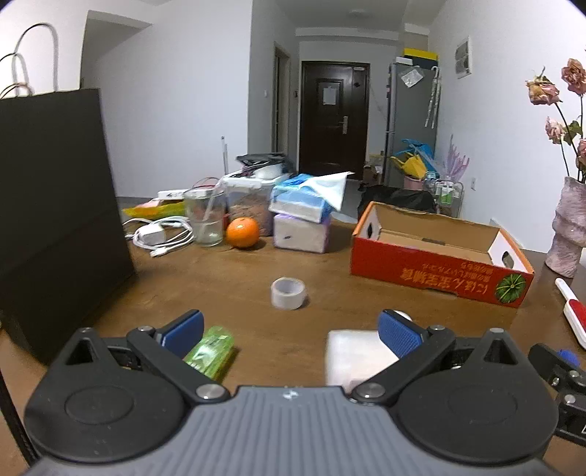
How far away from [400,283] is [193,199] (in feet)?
1.328

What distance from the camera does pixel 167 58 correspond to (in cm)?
237.9

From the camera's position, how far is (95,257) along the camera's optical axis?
334 mm

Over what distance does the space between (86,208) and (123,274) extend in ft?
0.456

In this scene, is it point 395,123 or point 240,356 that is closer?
point 240,356

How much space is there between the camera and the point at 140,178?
3.081 m

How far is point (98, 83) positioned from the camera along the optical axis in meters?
2.643

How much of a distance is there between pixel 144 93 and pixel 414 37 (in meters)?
3.545

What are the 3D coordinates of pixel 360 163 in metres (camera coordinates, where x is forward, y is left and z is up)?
(4.557, -1.212, 1.421)

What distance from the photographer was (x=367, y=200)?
5.013 feet

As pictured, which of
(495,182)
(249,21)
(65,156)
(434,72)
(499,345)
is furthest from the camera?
(434,72)

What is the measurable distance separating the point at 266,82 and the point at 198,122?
37.69 inches

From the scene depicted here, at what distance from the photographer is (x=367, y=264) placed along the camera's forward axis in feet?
1.426

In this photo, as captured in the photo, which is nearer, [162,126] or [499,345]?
[499,345]

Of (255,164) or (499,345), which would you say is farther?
(255,164)

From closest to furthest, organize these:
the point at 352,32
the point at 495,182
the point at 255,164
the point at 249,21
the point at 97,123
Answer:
1. the point at 97,123
2. the point at 255,164
3. the point at 495,182
4. the point at 249,21
5. the point at 352,32

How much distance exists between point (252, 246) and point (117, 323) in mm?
302

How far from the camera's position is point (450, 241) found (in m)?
0.567

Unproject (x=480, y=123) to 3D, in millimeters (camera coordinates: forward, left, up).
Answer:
(1450, -1332, 855)

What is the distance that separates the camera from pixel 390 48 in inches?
138.87

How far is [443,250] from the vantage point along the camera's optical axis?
54.6 centimetres

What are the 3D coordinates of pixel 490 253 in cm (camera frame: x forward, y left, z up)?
(51.7, -46.4, -2.0)

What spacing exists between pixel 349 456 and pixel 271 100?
3.646 meters
